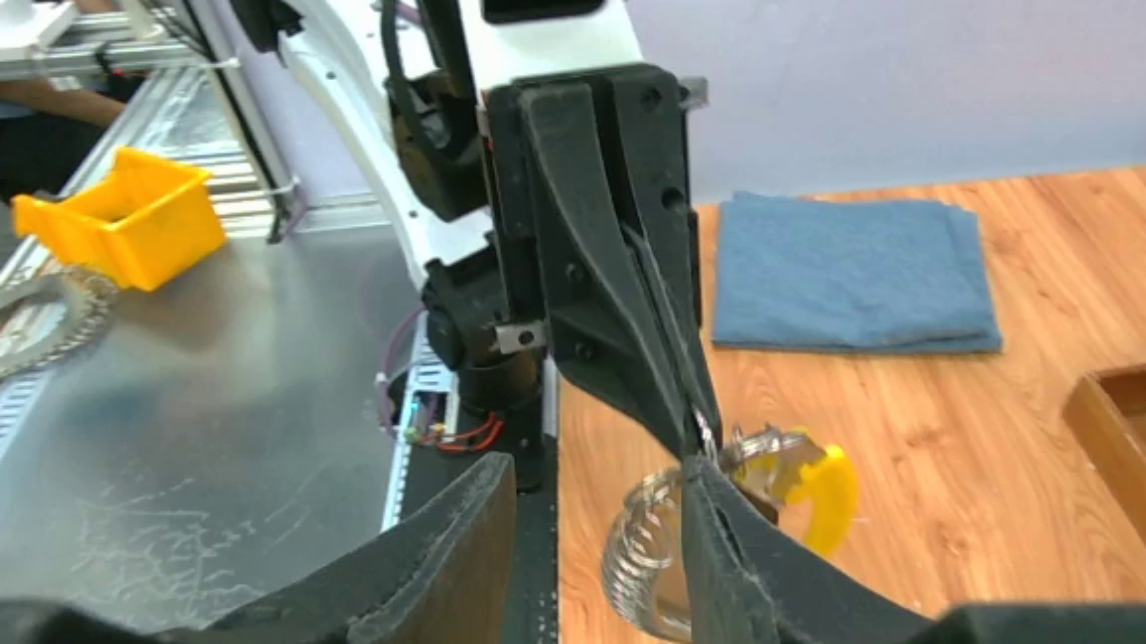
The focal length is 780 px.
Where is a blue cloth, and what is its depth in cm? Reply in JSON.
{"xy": [815, 277], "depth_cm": 70.0}
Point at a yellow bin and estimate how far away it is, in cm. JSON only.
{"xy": [143, 223], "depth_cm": 72.3}
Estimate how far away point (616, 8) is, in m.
0.256
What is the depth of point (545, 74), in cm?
25.1
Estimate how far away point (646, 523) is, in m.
0.239
